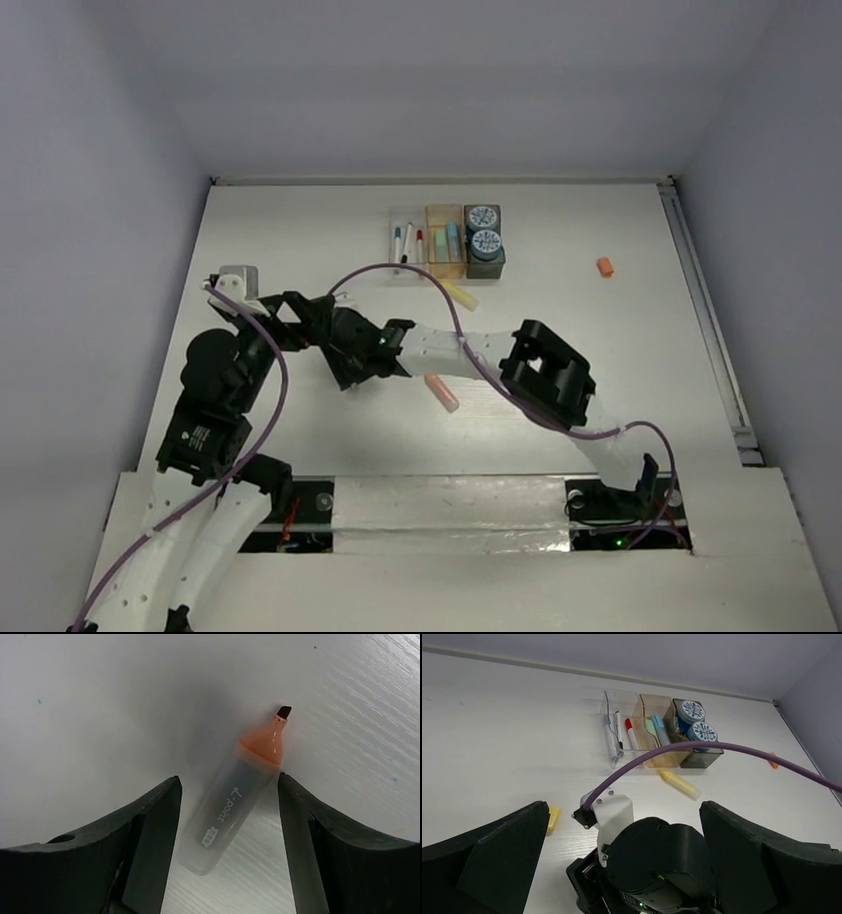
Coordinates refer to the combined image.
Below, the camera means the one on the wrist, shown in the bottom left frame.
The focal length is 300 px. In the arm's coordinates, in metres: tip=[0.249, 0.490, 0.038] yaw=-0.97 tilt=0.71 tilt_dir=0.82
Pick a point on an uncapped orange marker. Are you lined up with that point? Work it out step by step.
Uncapped orange marker: pixel (232, 812)
Where the gripper would land if it went straight down: (229, 782)
Gap right in the image ≈ 0.001 m
Gap up in the image ≈ -0.016 m
Image right, in the arm's axes = (cos(yaw), sin(yaw)) = (cos(-0.97), sin(-0.97)) = (0.565, -0.825)
Image up, in the arm's axes = (-sin(yaw), cos(yaw)) = (0.825, 0.565)
Move = gap right × image right + gap up × image up = 0.001 × (0.565, -0.825) + (-0.016) × (0.825, 0.565) = (-0.013, -0.010) m
Goal = tip + move = (0.249, 0.490) + (-0.013, -0.010) = (0.236, 0.480) m
Distance to move = √((-0.013)² + (-0.010)²) = 0.016 m
Lined up (within 0.02 m)? 0.016 < 0.02, so yes
